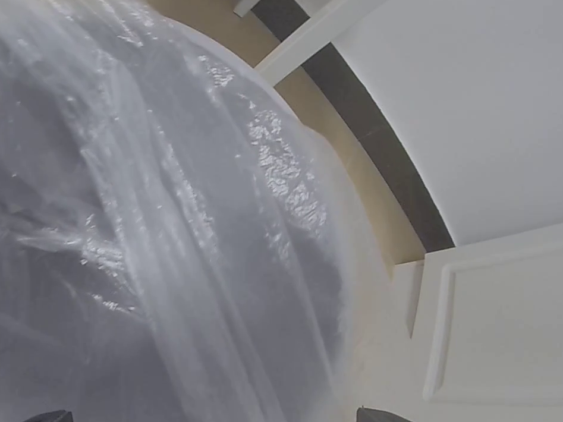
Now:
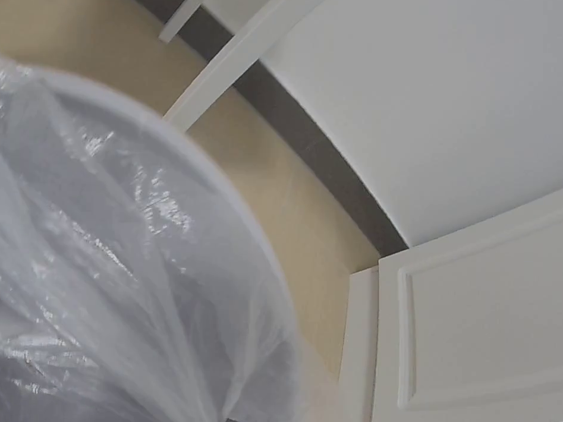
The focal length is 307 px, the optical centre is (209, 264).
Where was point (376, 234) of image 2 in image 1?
[424, 229]
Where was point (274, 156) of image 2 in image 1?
[335, 138]
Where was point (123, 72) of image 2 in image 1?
hidden
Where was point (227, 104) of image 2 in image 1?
[294, 82]
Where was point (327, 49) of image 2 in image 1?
[397, 38]
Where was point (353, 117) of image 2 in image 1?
[417, 109]
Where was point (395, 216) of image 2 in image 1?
[445, 213]
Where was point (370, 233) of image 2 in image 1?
[419, 228]
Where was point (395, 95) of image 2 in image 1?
[460, 92]
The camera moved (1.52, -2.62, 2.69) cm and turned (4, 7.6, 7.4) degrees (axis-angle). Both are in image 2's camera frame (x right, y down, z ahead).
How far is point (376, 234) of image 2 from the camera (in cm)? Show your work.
Match in image 1: (424, 229)
Lens distortion: too large to triangulate
Estimated depth ≈ 86.5 cm
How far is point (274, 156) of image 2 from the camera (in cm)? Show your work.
Match in image 1: (335, 138)
Lens distortion: too large to triangulate
Estimated depth ≈ 68.0 cm
